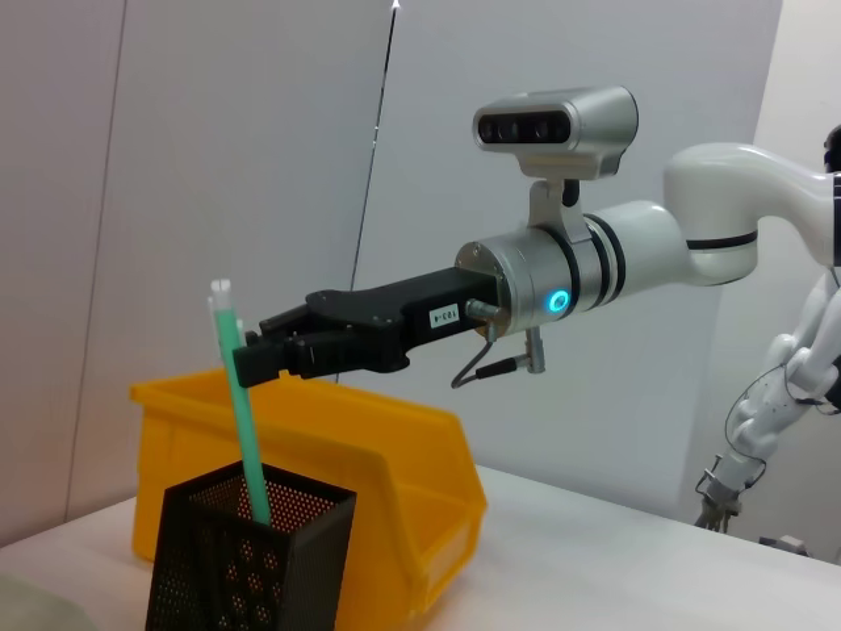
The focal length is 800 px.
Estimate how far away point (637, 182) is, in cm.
83.8
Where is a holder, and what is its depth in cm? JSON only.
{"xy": [251, 559], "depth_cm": 36.8}
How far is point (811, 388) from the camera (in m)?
1.84
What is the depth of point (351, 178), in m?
0.90
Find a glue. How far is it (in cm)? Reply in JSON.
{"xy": [239, 401], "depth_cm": 39.0}
